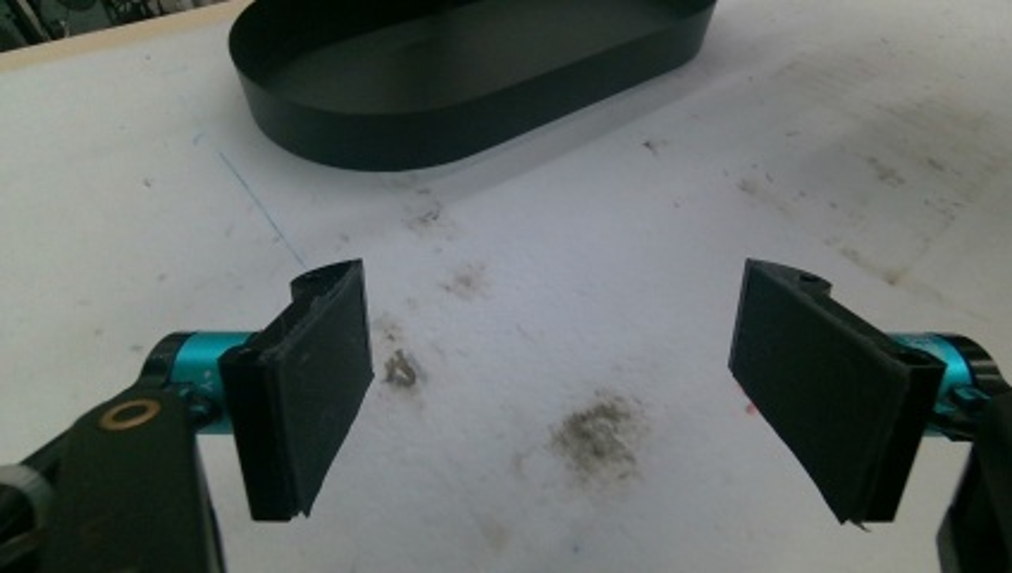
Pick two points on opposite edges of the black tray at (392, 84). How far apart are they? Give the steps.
Real size ≈ 20.0 cm
Edge pixels: (242, 84), (633, 84)
Apparent size = 633 − 242 = 391 px
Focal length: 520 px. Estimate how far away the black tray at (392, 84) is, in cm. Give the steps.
Depth = focal length × real size ÷ apparent size = 520 × 20.0 ÷ 391 = 26.6 cm
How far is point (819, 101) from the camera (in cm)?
29.8
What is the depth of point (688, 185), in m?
0.244
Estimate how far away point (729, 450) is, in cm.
16.2
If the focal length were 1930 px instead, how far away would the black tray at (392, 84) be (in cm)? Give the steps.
Depth = focal length × real size ÷ apparent size = 1930 × 20.0 ÷ 391 = 98.7 cm
